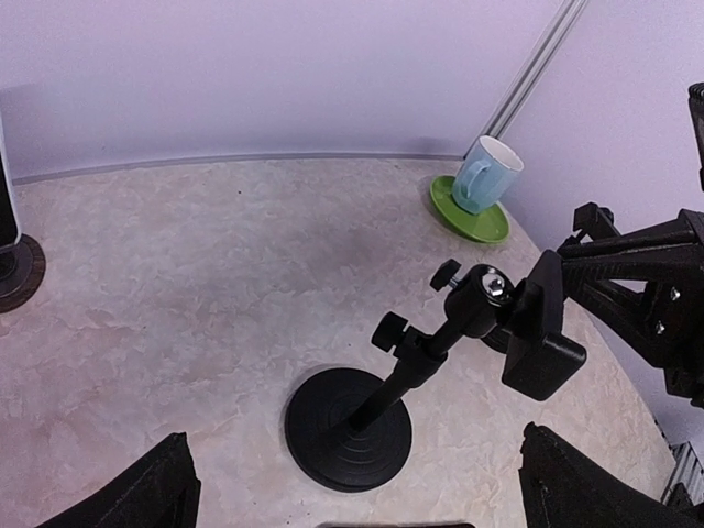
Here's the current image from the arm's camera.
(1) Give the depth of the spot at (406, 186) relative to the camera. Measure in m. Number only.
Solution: 0.599
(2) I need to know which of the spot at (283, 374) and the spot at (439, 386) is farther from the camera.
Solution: spot at (439, 386)
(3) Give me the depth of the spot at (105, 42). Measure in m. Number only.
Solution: 0.303
